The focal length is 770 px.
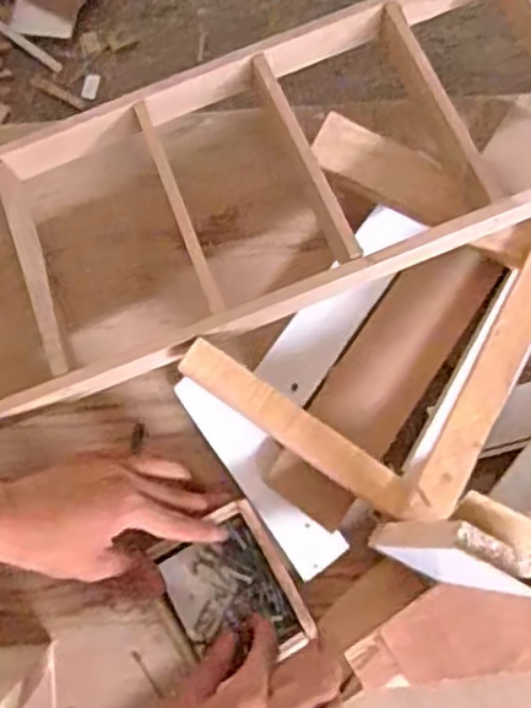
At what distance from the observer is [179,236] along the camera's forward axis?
2.157 ft

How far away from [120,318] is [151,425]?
9.4cm

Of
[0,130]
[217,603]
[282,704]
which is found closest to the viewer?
[282,704]

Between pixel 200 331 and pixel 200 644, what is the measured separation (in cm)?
22.8

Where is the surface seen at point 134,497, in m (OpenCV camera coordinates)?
(-0.093, 0.098, 0.553)

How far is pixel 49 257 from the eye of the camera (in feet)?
2.135

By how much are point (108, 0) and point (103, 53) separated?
114 mm

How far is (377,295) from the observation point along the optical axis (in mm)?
634

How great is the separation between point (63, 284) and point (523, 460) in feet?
1.291

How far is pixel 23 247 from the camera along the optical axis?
24.13 inches

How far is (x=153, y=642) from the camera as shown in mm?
615

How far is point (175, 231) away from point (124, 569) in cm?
27.4

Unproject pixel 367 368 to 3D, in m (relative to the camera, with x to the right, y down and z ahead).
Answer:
(0.080, 0.010, 0.633)

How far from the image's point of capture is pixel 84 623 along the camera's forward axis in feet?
2.016

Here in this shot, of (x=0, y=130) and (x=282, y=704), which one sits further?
(x=0, y=130)

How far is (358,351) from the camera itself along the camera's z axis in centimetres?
63.5

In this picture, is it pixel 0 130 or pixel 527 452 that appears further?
pixel 0 130

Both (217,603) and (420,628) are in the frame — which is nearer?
(420,628)

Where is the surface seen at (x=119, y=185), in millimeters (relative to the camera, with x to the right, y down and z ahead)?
(-128, -147, 656)

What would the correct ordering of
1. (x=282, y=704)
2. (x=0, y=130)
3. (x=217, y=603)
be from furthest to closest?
(x=0, y=130)
(x=217, y=603)
(x=282, y=704)

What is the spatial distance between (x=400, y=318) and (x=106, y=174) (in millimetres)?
279

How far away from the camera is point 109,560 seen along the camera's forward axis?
0.559 meters

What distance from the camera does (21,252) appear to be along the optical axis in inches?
24.15
